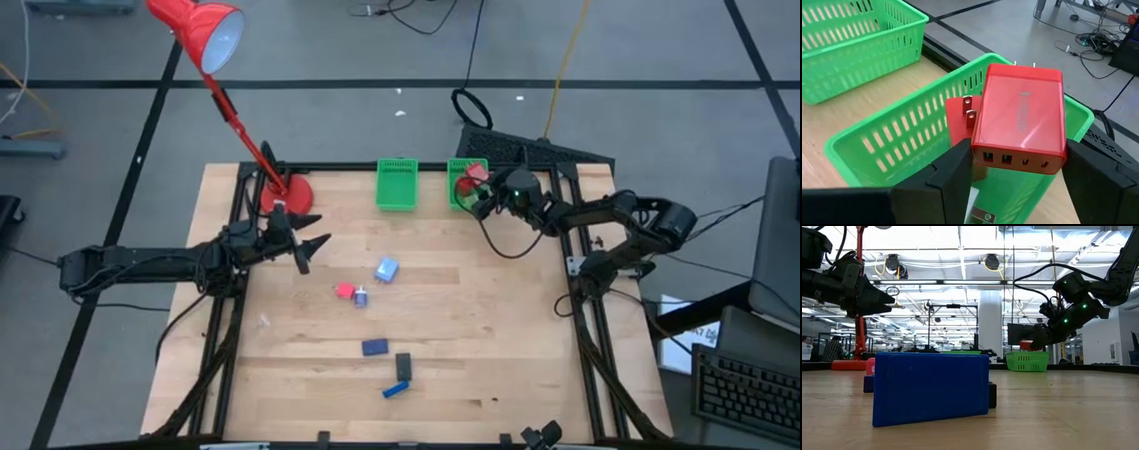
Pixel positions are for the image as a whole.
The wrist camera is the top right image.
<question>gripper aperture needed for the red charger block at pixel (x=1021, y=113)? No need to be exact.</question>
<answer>Roughly 4 centimeters.</answer>
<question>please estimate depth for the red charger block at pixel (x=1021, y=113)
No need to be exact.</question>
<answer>Roughly 11 centimeters.</answer>
